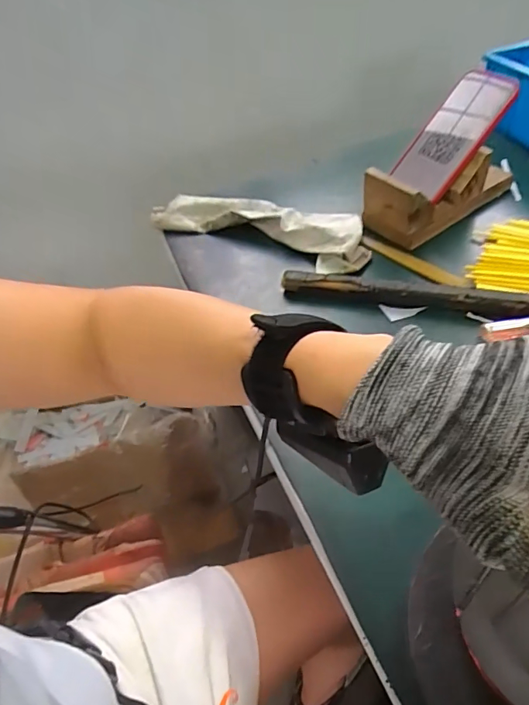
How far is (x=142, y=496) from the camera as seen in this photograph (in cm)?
83.7

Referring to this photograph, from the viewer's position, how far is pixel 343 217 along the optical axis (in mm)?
607

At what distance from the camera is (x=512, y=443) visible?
0.462 feet

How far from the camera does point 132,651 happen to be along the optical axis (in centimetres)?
42.6

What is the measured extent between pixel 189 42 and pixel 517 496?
118.1 cm

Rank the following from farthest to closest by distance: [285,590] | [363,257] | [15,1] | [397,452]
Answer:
[15,1] > [363,257] > [285,590] > [397,452]

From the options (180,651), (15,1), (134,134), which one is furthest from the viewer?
(134,134)

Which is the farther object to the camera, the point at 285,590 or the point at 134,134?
the point at 134,134

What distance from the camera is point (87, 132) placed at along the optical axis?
1058 mm

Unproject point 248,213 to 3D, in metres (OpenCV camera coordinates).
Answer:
(-0.016, -0.157, 0.615)

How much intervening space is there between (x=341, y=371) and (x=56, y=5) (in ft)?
3.13

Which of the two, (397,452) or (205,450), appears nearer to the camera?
(397,452)

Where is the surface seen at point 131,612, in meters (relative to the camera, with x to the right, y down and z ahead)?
(-0.140, 0.277, 0.464)

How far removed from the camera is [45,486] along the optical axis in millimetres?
802

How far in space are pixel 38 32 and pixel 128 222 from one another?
0.35 meters

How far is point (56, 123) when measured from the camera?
1.06 metres

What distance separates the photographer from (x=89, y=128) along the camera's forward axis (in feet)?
3.45

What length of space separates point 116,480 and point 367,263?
56.2 centimetres

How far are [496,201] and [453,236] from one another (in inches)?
3.79

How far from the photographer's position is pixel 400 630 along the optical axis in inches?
10.81

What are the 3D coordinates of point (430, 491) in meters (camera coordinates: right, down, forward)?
(0.060, 0.051, 0.159)

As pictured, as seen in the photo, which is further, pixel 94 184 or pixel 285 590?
pixel 94 184

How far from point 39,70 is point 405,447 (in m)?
1.08
